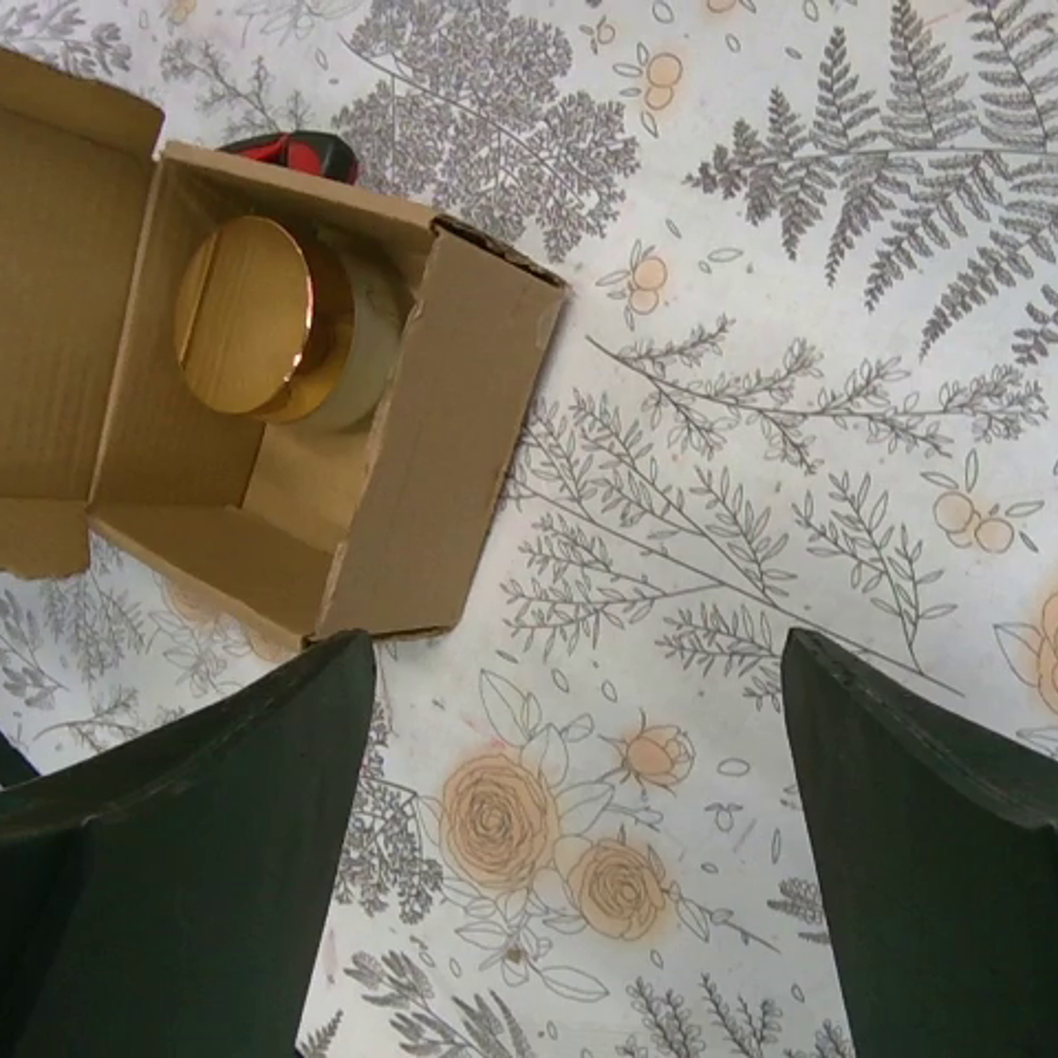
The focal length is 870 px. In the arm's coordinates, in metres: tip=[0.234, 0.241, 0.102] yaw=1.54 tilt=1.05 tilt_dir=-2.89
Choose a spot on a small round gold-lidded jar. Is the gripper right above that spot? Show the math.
Small round gold-lidded jar: at (287, 320)
Spot straight below the gripper: (727, 644)
Offset right in the picture ≈ -0.100 m
Offset up in the picture ≈ 0.084 m
Picture right, in the arm's axes = (cos(yaw), sin(yaw)) = (cos(1.54), sin(1.54)) = (0.031, 1.000)
Picture up, in the arm's axes = (-sin(yaw), cos(yaw)) = (-1.000, 0.031)
Move = offset right × picture right + offset up × picture up = -0.100 × (0.031, 1.000) + 0.084 × (-1.000, 0.031) = (-0.087, -0.097) m
Goal = tip + move = (0.234, 0.241) + (-0.087, -0.097) = (0.147, 0.144) m
Length of the move = √((-0.087)² + (-0.097)²) = 0.130 m
Lined up (within 0.02 m)? 0.130 ≥ 0.02, so no
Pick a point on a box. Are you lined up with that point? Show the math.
Box: at (38, 408)
Spot straight below the gripper: (727, 644)
Offset right in the picture ≈ -0.171 m
Offset up in the picture ≈ 0.064 m
Picture right, in the arm's axes = (cos(yaw), sin(yaw)) = (cos(1.54), sin(1.54)) = (0.031, 1.000)
Picture up, in the arm's axes = (-sin(yaw), cos(yaw)) = (-1.000, 0.031)
Move = offset right × picture right + offset up × picture up = -0.171 × (0.031, 1.000) + 0.064 × (-1.000, 0.031) = (-0.069, -0.169) m
Goal = tip + move = (0.234, 0.241) + (-0.069, -0.169) = (0.165, 0.072) m
Length of the move = √((-0.069)² + (-0.169)²) = 0.183 m
Lined up (within 0.02 m)? 0.183 ≥ 0.02, so no
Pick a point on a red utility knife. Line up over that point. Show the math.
Red utility knife: at (307, 153)
Spot straight below the gripper: (727, 644)
Offset right in the picture ≈ -0.131 m
Offset up in the picture ≈ 0.158 m
Picture right, in the arm's axes = (cos(yaw), sin(yaw)) = (cos(1.54), sin(1.54)) = (0.031, 1.000)
Picture up, in the arm's axes = (-sin(yaw), cos(yaw)) = (-1.000, 0.031)
Move = offset right × picture right + offset up × picture up = -0.131 × (0.031, 1.000) + 0.158 × (-1.000, 0.031) = (-0.162, -0.126) m
Goal = tip + move = (0.234, 0.241) + (-0.162, -0.126) = (0.072, 0.115) m
Length of the move = √((-0.162)² + (-0.126)²) = 0.205 m
Lined up before moving (within 0.02 m)? 0.205 ≥ 0.02, so no
